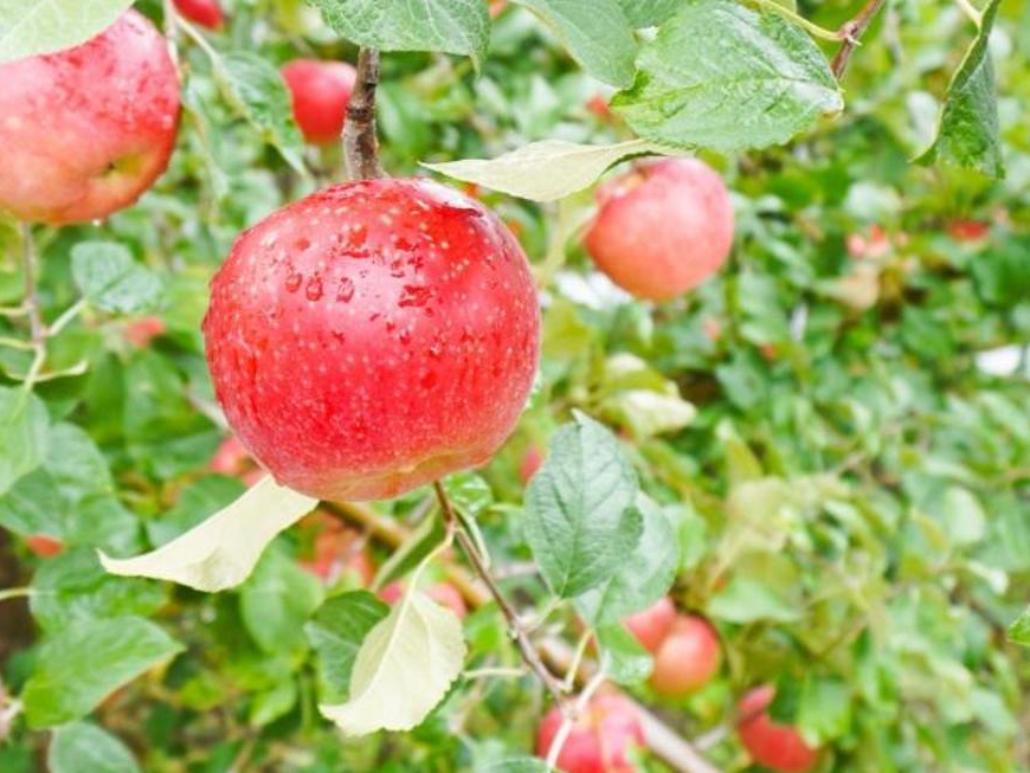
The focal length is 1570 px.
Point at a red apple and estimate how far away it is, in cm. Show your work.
Location: (372, 336)
Endpoints: (220, 400), (530, 272)
Span in the image = sqrt((530 - 220)^2 + (400 - 272)^2) = 335 px
Physical span ≈ 8.9 cm
Depth = focal length * physical span / span in the image = 1570 * 8.9 / 335 = 41.7 cm
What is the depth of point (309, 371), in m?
0.42
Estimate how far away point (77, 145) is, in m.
0.57
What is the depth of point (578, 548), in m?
0.52
